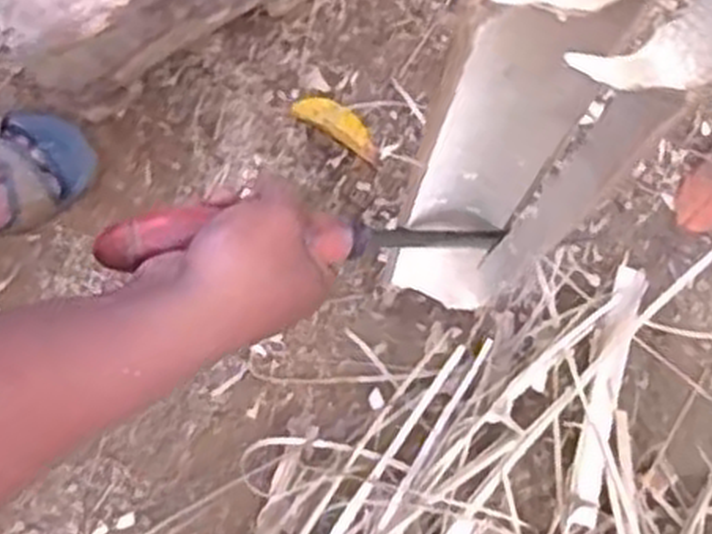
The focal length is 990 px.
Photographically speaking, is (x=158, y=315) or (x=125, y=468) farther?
(x=125, y=468)

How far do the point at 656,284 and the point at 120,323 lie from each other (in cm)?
54.6

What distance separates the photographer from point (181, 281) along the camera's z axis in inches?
17.80

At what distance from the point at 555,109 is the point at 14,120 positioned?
0.608 m

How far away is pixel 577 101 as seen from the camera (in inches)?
16.50

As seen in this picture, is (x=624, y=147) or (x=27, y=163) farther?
(x=27, y=163)

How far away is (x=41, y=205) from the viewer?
34.42 inches

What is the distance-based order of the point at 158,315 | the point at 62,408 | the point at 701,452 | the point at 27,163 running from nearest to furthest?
1. the point at 62,408
2. the point at 158,315
3. the point at 701,452
4. the point at 27,163

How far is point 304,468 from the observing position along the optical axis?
2.641 feet

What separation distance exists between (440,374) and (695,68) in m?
0.533

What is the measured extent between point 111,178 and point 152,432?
0.737 feet

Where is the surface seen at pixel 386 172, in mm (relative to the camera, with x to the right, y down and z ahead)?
(28, -86, 890)

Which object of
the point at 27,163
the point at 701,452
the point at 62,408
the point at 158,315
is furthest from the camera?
the point at 27,163

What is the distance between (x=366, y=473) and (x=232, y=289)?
1.234 ft

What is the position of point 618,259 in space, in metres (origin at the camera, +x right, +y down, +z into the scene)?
(0.226, -0.007, 0.847)

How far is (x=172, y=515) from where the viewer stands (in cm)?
82.8

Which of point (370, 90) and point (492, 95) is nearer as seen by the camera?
point (492, 95)

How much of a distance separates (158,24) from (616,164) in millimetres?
517

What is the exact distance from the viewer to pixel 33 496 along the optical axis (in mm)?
842

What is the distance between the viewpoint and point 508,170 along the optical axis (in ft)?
1.730

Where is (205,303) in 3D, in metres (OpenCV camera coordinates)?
(-0.068, 0.016, 0.450)

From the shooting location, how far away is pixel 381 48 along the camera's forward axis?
2.998 feet

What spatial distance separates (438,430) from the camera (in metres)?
0.806
